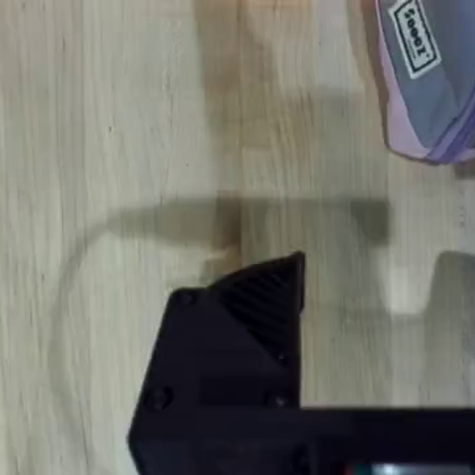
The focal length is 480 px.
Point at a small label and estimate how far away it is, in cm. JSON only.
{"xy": [417, 41], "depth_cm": 25.2}
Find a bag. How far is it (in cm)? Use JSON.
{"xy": [455, 41], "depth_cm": 23.5}
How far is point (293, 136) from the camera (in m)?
0.298
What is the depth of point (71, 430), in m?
0.286
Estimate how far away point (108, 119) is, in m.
0.290
